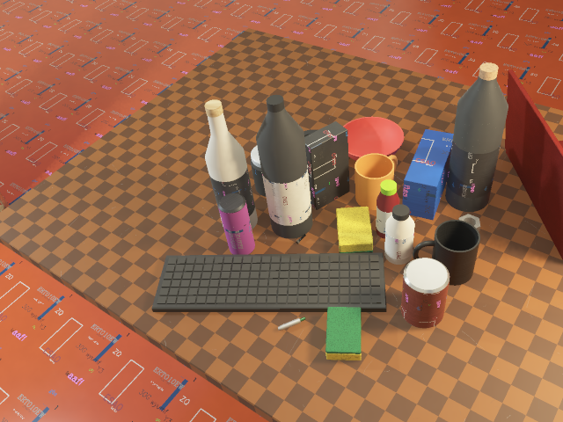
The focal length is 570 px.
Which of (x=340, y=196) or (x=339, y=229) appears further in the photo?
(x=340, y=196)

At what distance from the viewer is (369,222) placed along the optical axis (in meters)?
1.137

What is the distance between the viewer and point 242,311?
1053 mm

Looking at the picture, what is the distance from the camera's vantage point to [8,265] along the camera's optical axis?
2.164m

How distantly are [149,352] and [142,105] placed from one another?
4.683 ft

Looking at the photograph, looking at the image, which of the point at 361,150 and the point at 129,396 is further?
the point at 129,396

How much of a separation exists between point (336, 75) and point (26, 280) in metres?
1.364

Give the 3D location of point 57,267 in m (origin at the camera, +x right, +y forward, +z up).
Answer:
(-0.464, 1.184, -0.118)

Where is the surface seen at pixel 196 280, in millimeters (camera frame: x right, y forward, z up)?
(-164, 1099, -133)

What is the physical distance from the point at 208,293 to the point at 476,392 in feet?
1.622

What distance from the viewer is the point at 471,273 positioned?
3.411ft

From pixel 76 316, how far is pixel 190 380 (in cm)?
49.9

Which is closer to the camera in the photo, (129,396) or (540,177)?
(540,177)

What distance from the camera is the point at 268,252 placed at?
1.150m

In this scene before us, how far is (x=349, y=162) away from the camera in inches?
51.81

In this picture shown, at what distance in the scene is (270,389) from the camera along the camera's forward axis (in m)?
0.942

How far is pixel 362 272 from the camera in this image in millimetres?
1069
